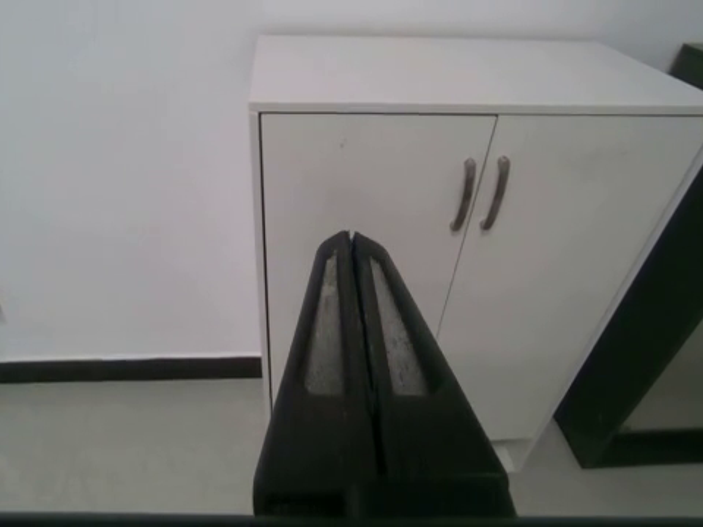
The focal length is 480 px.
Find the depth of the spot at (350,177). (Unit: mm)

479 millimeters.

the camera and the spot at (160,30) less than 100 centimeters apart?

Yes.

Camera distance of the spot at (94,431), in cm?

90.3 centimeters.

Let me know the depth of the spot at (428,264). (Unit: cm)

56.9 centimeters.

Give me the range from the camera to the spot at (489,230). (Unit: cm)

54.9 centimeters.

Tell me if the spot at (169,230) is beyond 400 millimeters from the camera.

Yes.

